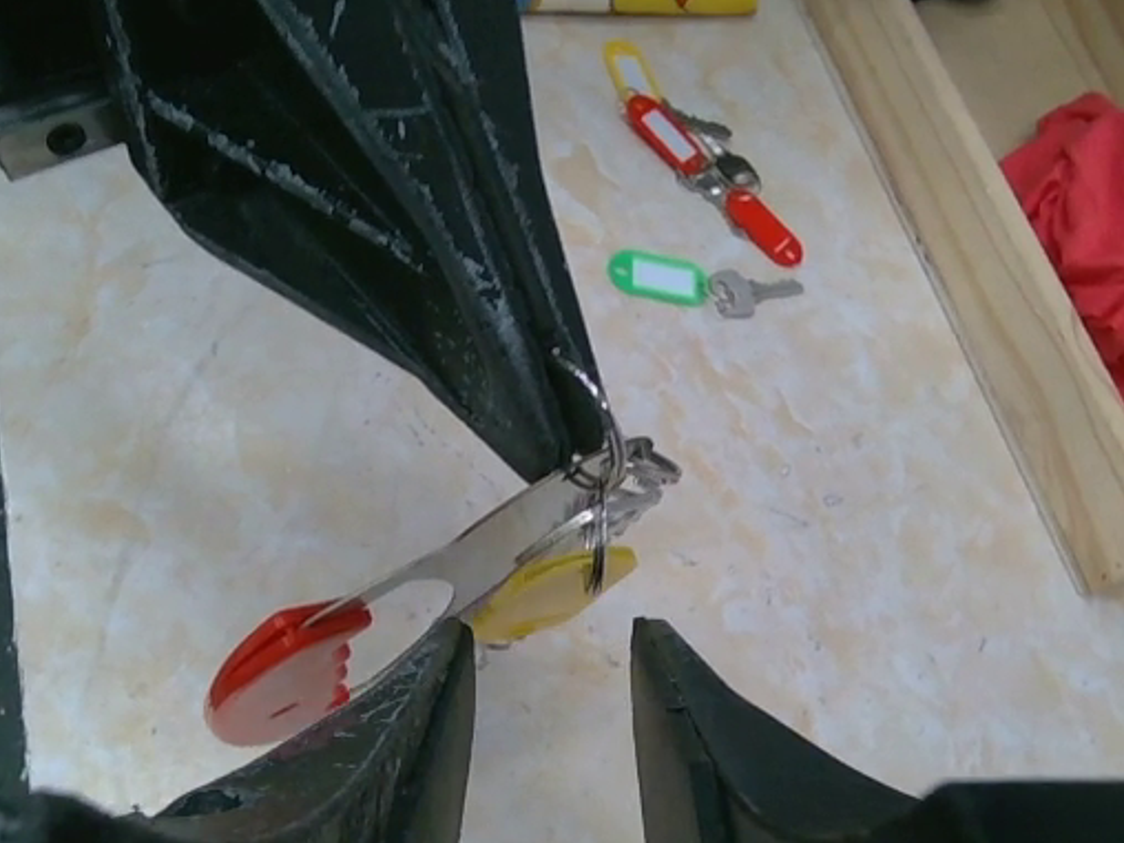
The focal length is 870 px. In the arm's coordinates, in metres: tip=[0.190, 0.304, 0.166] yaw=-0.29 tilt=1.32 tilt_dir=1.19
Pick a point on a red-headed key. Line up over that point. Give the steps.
Red-headed key: pixel (288, 667)
Spot straight below the gripper: (557, 635)
Error right in the picture ≈ -0.043 m
Error up in the picture ≈ -0.008 m
Picture right, in the arm's axes = (cos(yaw), sin(yaw)) = (cos(-0.29), sin(-0.29)) = (0.958, -0.286)
Picture up, in the arm's axes = (-sin(yaw), cos(yaw)) = (0.286, 0.958)
Move = error right × picture right + error up × picture up = -0.043 × (0.958, -0.286) + (-0.008) × (0.286, 0.958) = (-0.043, 0.005) m
Target = tip + move = (0.190, 0.304) + (-0.043, 0.005) = (0.147, 0.309) m
Distance to move = √((-0.043)² + 0.005²) = 0.043 m
Lined up already (within 0.02 m)? 0.043 ≥ 0.02, so no
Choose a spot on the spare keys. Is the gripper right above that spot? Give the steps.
Spare keys: pixel (709, 175)
Spot straight below the gripper: (557, 635)
Error right in the picture ≈ 0.122 m
Error up in the picture ≈ 0.289 m
Picture right, in the arm's axes = (cos(yaw), sin(yaw)) = (cos(-0.29), sin(-0.29)) = (0.958, -0.286)
Picture up, in the arm's axes = (-sin(yaw), cos(yaw)) = (0.286, 0.958)
Move = error right × picture right + error up × picture up = 0.122 × (0.958, -0.286) + 0.289 × (0.286, 0.958) = (0.200, 0.242) m
Target = tip + move = (0.190, 0.304) + (0.200, 0.242) = (0.390, 0.546) m
Distance to move = √(0.200² + 0.242²) = 0.314 m
Lined up (within 0.02 m)? 0.314 ≥ 0.02, so no
